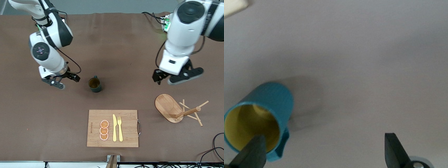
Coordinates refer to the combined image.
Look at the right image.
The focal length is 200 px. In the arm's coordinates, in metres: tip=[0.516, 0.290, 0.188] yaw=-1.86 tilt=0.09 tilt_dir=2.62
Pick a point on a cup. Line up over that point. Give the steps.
Cup: at (259, 120)
Spot straight below the gripper: (333, 76)
Gap right in the image ≈ -0.126 m
Gap up in the image ≈ -0.071 m
Image right, in the arm's axes = (cos(yaw), sin(yaw)) = (cos(-1.86), sin(-1.86)) = (-0.285, -0.958)
Image up, in the arm's axes = (-sin(yaw), cos(yaw)) = (0.958, -0.285)
Move = gap right × image right + gap up × image up = -0.126 × (-0.285, -0.958) + (-0.071) × (0.958, -0.285) = (-0.032, 0.141) m
Goal = tip + move = (0.516, 0.290) + (-0.032, 0.141) = (0.484, 0.431) m
Distance to move = √((-0.032)² + 0.141²) = 0.145 m
Already lined up (within 0.02 m)? 0.145 ≥ 0.02, so no
